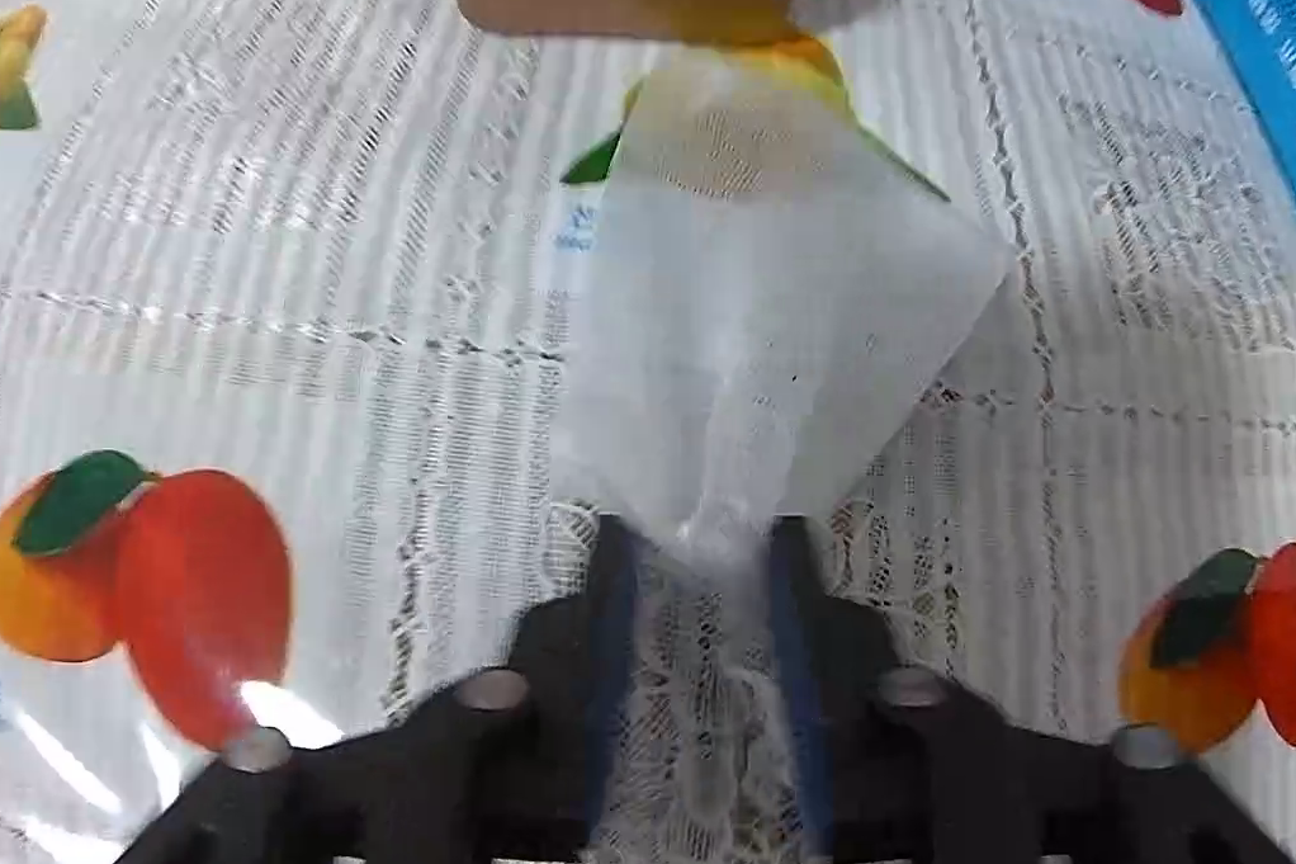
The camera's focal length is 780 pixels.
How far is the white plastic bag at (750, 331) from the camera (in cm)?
15.8
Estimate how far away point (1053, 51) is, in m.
0.21
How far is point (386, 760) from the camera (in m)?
0.07
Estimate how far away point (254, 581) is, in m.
0.12
